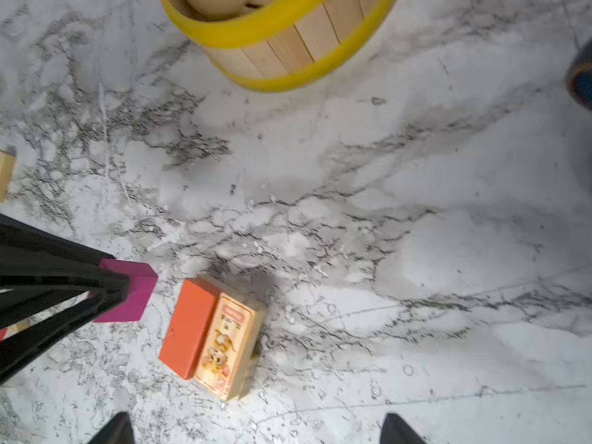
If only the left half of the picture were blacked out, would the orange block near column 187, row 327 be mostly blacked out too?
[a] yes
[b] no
[a]
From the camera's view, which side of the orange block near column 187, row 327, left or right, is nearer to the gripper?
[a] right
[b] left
[a]
